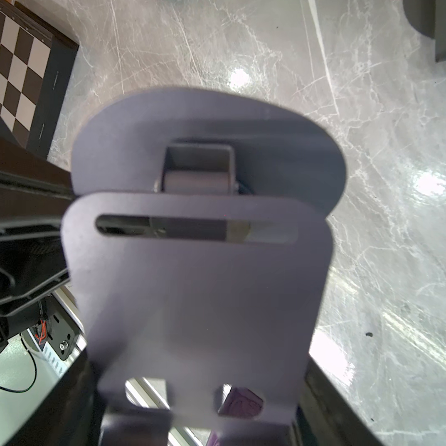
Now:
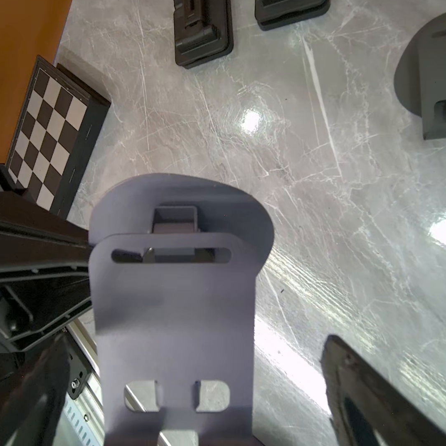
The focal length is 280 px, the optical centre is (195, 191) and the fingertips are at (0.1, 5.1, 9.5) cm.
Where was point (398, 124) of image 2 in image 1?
[405, 49]
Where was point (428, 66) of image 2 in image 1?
out of view
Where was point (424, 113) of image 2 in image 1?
[437, 30]
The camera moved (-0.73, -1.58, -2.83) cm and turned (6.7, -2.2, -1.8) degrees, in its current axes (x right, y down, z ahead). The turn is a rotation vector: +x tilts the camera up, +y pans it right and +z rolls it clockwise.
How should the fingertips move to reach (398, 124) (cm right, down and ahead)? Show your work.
In image 1: (405, 49)
Lens distortion: small, but non-square pixels can throw off triangulation
Depth: about 24.4 cm
Right of the camera: about 17.7 cm
Down from the camera: about -5.4 cm
From the fingertips = (right, down, depth) - fingertips = (17.7, -5.4, 24.4) - (0.1, 5.1, 9.5) = (17.6, -10.5, 14.9) cm
Between the fingers? no
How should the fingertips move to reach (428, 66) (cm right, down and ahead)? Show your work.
In image 1: out of view, so can't triangulate
Depth: about 21.6 cm
Right of the camera: about 18.0 cm
Down from the camera: about -9.0 cm
From the fingertips = (right, down, depth) - fingertips = (18.0, -9.0, 21.6) - (0.1, 5.1, 9.5) = (17.9, -14.1, 12.1) cm
Between the fingers? no
